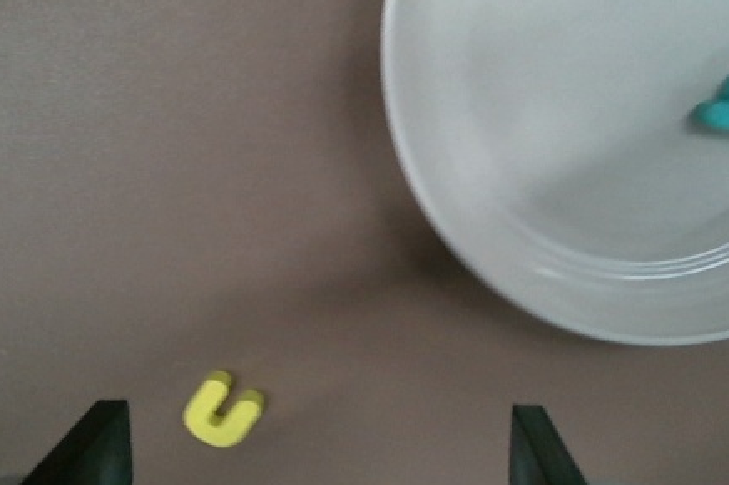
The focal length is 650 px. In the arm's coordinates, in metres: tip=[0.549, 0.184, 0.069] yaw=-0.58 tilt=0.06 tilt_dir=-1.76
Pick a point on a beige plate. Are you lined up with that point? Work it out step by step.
Beige plate: pixel (499, 258)
Where the gripper would land: (332, 309)
Error right in the picture ≈ 0.056 m
Error up in the picture ≈ 0.025 m
Picture right, in the arm's axes = (cos(yaw), sin(yaw)) = (cos(-0.58), sin(-0.58)) = (0.836, -0.548)
Picture up, in the arm's axes = (-sin(yaw), cos(yaw)) = (0.548, 0.836)
Move = error right * picture right + error up * picture up = 0.056 * (0.836, -0.548) + 0.025 * (0.548, 0.836) = (0.061, -0.010) m
New position = tip + move = (0.549, 0.184) + (0.061, -0.010) = (0.610, 0.174) m
Distance to move = sqrt(0.061^2 + (-0.010)^2) = 0.062 m
Lined up (within 0.02 m)? 0.062 >= 0.02, so no
